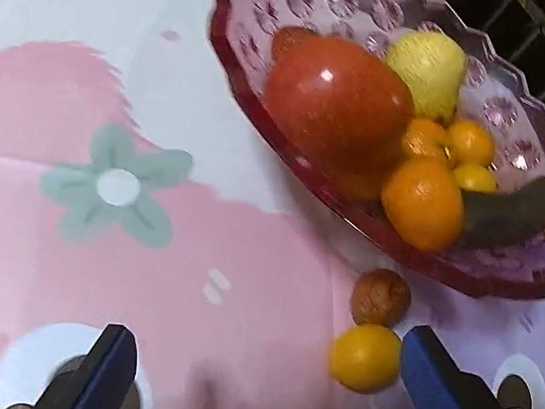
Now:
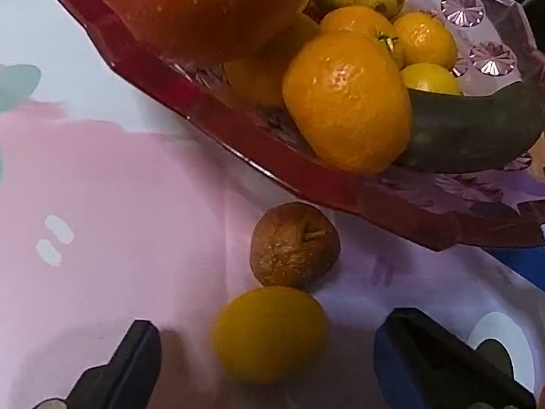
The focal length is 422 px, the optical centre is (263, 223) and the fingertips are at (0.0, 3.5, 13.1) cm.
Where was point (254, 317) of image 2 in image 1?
[355, 346]
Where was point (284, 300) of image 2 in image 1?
[376, 335]
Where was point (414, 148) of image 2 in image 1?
[463, 233]
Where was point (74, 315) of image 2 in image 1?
[231, 342]
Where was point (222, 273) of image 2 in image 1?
[330, 315]
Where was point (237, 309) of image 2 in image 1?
[343, 341]
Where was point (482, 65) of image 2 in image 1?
[514, 160]
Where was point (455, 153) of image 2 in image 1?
[490, 235]
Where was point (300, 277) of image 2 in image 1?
[387, 319]
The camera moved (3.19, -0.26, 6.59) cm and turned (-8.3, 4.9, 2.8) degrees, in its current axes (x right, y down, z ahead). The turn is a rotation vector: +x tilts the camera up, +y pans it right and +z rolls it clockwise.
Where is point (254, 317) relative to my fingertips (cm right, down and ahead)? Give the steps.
Match in image 1: (355, 346)
Lens distortion: too large to triangulate
Depth ≈ 12.1 cm
Right of the camera = (x - centre x) * depth / focal length = (254 - 263) * 12.1 / 422 = -0.3 cm
Down from the camera = (y - centre y) * depth / focal length = (317 - 223) * 12.1 / 422 = 2.7 cm
Offset = (right, down, depth) - fingertips = (-0.3, 2.7, 12.1) - (0.0, 3.5, 13.1) = (-0.3, -0.8, -1.0) cm
Between the fingers? yes
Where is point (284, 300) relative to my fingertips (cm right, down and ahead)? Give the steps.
Match in image 1: (376, 335)
Lens distortion: too large to triangulate
Depth ≈ 12.5 cm
Right of the camera = (x - centre x) * depth / focal length = (284 - 263) * 12.5 / 422 = 0.6 cm
Down from the camera = (y - centre y) * depth / focal length = (300 - 223) * 12.5 / 422 = 2.3 cm
Offset = (right, down, depth) - fingertips = (0.6, 2.3, 12.5) - (0.0, 3.5, 13.1) = (0.6, -1.2, -0.6) cm
Between the fingers? maybe
